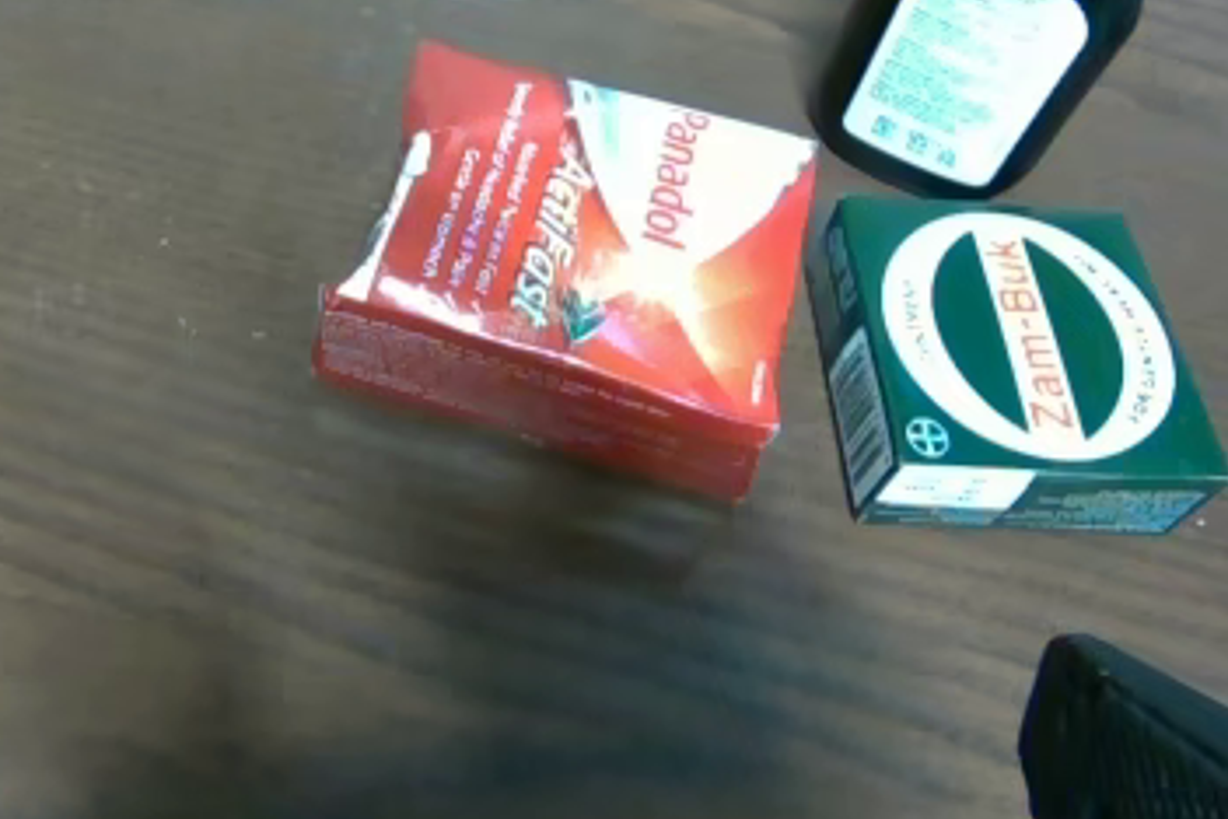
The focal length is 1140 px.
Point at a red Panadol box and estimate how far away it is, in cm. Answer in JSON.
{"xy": [565, 299], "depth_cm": 20.6}
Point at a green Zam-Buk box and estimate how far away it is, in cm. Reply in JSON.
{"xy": [1016, 386], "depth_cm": 21.1}
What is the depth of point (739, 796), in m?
0.190
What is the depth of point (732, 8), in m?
0.299
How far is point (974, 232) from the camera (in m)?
0.231
